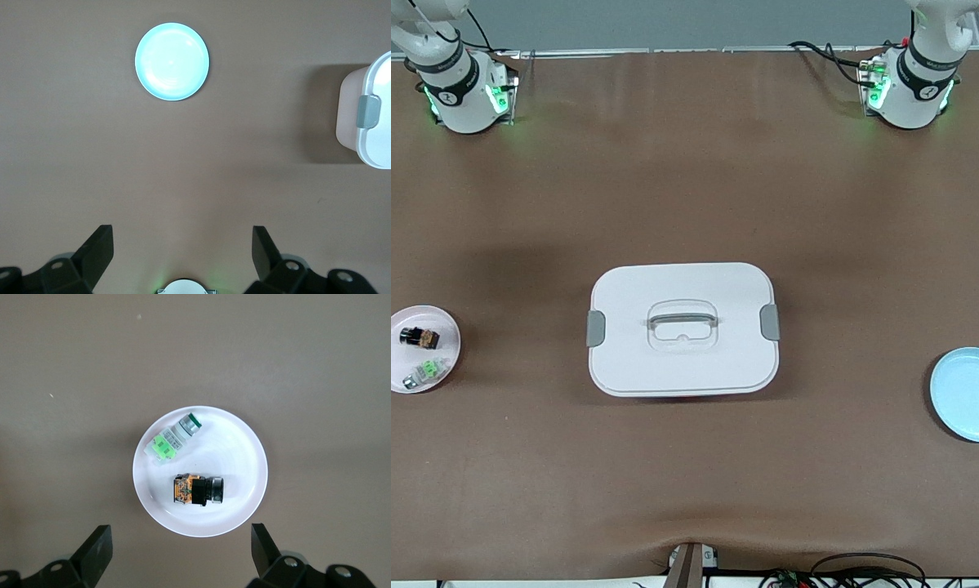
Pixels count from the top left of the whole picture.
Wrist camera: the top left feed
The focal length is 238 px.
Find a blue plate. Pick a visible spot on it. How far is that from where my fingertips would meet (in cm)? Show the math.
Where the fingertips would meet: pixel (182, 239), depth ≈ 16.4 cm
Blue plate: pixel (172, 60), depth ≈ 59.7 cm
Ahead = object depth - fingertip depth = 59.7 - 16.4 = 43.3 cm
Right of the fingertips ≈ -5.4 cm
Down from the fingertips ≈ -28.6 cm
Total distance = sqrt(ahead^2 + right^2 + down^2) = sqrt(43.3^2 + (-5.4)^2 + (-28.6)^2) = 52.2 cm
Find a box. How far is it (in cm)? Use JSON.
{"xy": [369, 116], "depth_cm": 46.4}
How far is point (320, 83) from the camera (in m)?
0.60
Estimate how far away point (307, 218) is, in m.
0.68
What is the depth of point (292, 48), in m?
0.59
